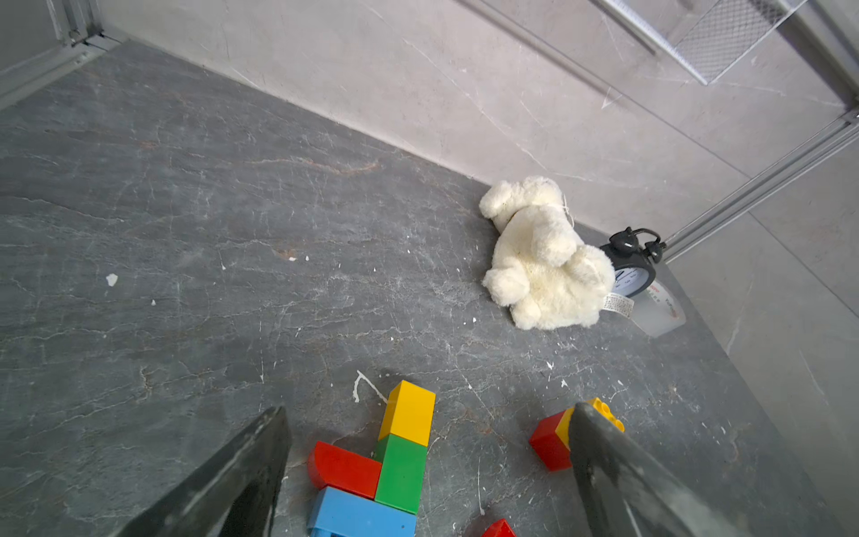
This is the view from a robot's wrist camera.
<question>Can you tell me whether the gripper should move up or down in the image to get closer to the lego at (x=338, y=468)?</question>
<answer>down</answer>
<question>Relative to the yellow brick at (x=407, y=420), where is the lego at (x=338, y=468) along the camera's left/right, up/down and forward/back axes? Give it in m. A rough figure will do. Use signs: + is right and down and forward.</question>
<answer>-0.04, +0.01, -0.04</answer>
